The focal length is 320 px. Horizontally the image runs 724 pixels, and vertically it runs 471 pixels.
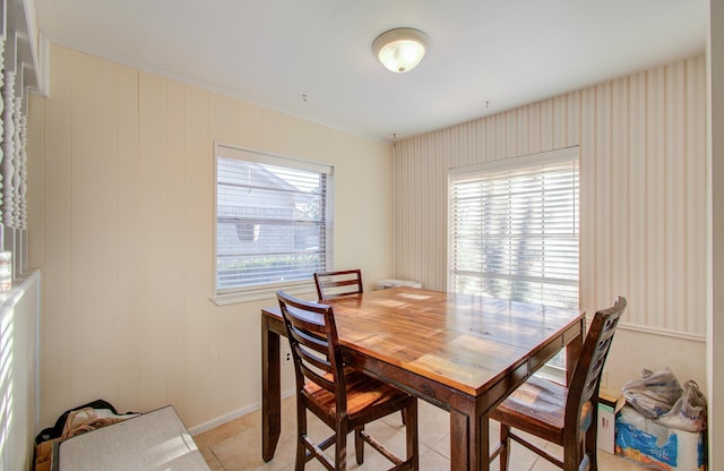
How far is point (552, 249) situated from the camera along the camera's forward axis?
2.63 meters

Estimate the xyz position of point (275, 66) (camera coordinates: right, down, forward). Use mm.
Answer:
(-567, -1108, 2082)

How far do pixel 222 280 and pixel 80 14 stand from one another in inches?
68.1

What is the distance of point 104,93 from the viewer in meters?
1.91

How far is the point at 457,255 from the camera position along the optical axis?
3287mm

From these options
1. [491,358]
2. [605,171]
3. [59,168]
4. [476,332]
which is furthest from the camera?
[605,171]

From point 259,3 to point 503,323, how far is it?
199cm

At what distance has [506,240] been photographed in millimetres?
2916

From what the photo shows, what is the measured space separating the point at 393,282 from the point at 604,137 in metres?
2.22

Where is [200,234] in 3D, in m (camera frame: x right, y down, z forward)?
(-1.16, 0.00, 2.29)

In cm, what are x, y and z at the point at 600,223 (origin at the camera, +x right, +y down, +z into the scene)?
(176, -9, 234)

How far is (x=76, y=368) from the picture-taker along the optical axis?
5.94ft

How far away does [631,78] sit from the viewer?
2.19m

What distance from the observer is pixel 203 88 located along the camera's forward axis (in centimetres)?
229

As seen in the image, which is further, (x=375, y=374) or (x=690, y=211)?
(x=690, y=211)

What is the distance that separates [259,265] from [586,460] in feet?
7.83

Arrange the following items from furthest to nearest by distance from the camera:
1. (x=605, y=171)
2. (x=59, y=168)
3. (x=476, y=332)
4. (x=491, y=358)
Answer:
(x=605, y=171)
(x=59, y=168)
(x=476, y=332)
(x=491, y=358)

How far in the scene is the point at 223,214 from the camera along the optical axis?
2471mm

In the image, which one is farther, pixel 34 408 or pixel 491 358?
pixel 34 408

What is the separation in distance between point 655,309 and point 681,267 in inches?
12.3

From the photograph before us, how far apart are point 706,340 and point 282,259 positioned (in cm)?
295

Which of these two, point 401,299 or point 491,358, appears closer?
point 491,358

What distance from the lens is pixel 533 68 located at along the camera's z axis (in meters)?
2.11
